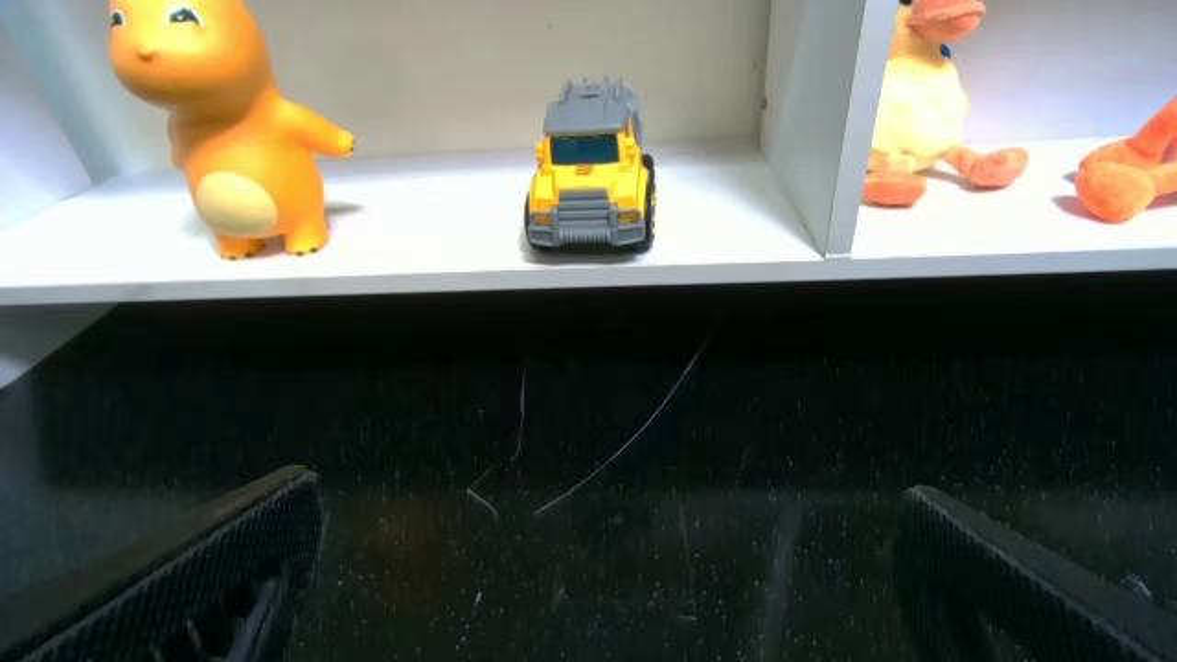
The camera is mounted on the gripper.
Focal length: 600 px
Could a parallel gripper set to 0.09m close around the pale belly at (234, 203)?
Yes
What's the camera's distance to the pale belly at (234, 203)?
0.305m
